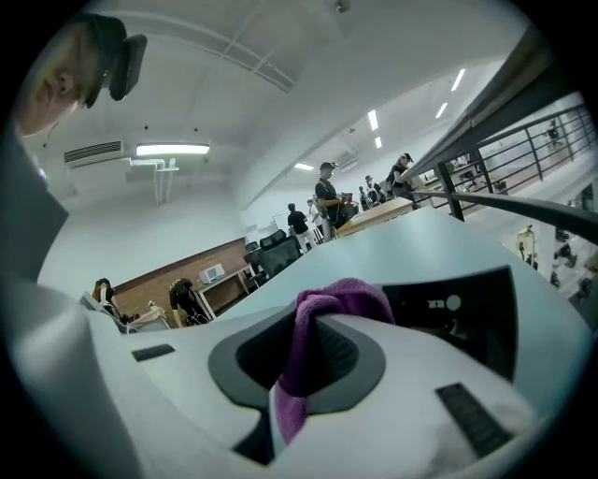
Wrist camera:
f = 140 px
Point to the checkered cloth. I can't tell, because I don't see any checkered cloth.
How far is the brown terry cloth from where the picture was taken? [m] This photo doesn't show any brown terry cloth.
